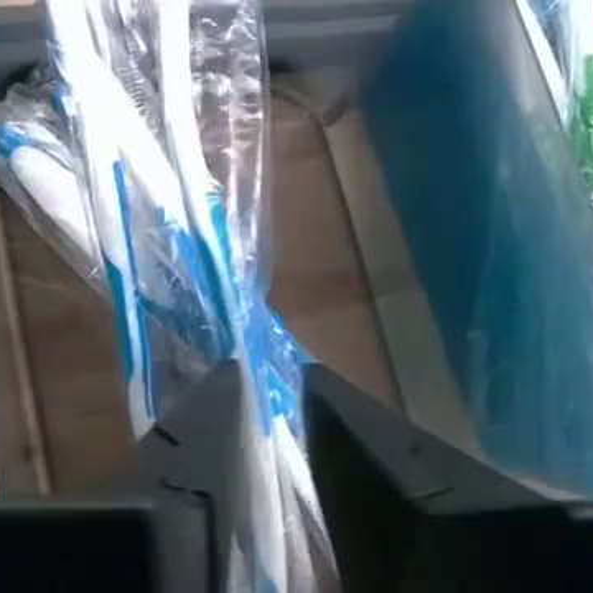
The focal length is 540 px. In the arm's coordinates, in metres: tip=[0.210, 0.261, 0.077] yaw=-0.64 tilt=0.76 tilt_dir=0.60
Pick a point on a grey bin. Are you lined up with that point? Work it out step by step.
Grey bin: pixel (412, 122)
Spot straight below the gripper: (251, 403)
Error right in the image ≈ 0.067 m
Error up in the image ≈ 0.103 m
Image right, in the arm's axes = (cos(yaw), sin(yaw)) = (cos(-0.64), sin(-0.64)) = (0.802, -0.597)
Image up, in the arm's axes = (-sin(yaw), cos(yaw)) = (0.597, 0.802)
Move = error right * image right + error up * image up = 0.067 * (0.802, -0.597) + 0.103 * (0.597, 0.802) = (0.115, 0.043) m
Target = tip + move = (0.210, 0.261) + (0.115, 0.043) = (0.325, 0.304) m
Distance to move = sqrt(0.115^2 + 0.043^2) = 0.123 m
Lined up (within 0.02 m)? 0.123 >= 0.02, so no
